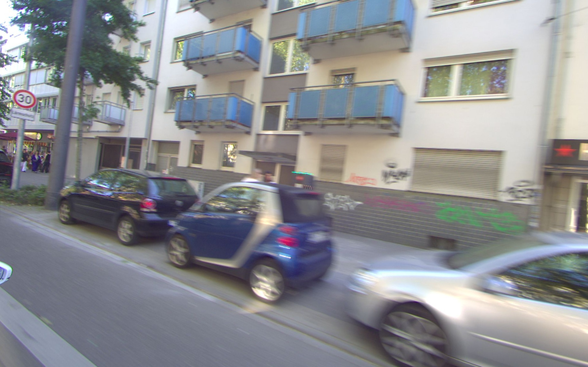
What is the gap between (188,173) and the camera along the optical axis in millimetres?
15542

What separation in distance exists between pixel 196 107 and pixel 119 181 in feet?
25.7

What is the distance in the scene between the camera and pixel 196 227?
475 cm

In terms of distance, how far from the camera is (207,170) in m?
14.8

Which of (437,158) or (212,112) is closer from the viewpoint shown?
(437,158)

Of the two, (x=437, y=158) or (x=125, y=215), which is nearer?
(x=125, y=215)

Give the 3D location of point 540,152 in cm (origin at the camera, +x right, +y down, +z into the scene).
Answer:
(653, -101, 807)

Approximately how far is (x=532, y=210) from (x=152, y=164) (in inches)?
693

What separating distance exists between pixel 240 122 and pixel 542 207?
34.5 feet

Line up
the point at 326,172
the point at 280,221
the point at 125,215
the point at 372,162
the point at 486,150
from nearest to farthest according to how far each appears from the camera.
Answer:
the point at 280,221 < the point at 125,215 < the point at 486,150 < the point at 372,162 < the point at 326,172

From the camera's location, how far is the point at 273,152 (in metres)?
12.9

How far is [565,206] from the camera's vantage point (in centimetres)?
770

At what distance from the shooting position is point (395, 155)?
10046mm

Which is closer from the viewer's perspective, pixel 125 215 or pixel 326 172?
pixel 125 215

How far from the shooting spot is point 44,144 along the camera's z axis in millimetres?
28185

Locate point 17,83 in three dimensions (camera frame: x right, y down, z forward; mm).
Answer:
(-27302, -10275, 29738)

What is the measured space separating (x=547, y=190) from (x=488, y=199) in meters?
1.32

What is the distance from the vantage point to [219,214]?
4.64m

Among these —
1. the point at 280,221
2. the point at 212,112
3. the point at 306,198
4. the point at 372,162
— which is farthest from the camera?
the point at 212,112

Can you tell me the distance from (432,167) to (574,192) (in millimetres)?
3395

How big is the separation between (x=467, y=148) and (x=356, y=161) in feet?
11.3

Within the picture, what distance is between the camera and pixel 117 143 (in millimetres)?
22032

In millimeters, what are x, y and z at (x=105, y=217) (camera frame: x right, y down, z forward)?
(-3975, 516, 6331)
